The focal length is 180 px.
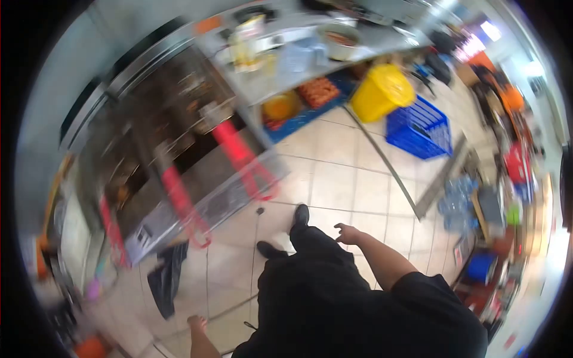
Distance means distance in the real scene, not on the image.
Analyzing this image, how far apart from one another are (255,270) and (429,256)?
1934 millimetres

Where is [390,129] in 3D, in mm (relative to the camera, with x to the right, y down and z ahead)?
(994, -594, 1688)

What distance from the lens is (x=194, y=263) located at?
134.8cm

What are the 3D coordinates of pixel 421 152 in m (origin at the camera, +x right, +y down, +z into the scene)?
(1.403, -0.379, 1.679)

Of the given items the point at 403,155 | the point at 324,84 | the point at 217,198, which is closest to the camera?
the point at 217,198

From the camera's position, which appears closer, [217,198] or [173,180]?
[173,180]

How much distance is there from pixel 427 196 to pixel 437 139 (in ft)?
2.20

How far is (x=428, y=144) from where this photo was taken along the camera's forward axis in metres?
1.55

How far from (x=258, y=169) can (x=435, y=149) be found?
2001 mm

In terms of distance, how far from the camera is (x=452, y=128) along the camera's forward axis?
188.3 cm

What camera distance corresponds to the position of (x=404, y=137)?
1.65 meters

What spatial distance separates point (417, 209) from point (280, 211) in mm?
1479

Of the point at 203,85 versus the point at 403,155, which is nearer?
the point at 203,85

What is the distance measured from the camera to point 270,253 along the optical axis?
1.45 m

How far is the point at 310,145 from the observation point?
1.56 metres

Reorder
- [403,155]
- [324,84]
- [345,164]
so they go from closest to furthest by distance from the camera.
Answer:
1. [324,84]
2. [345,164]
3. [403,155]

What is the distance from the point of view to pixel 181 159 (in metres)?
0.62

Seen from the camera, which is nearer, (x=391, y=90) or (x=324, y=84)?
(x=391, y=90)

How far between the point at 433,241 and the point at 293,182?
5.927 ft

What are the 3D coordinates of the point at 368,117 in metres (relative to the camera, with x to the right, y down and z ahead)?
(0.639, -0.605, 1.457)

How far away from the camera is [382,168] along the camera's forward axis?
5.329 ft

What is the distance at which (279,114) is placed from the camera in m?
1.46

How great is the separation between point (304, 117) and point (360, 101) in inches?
20.64
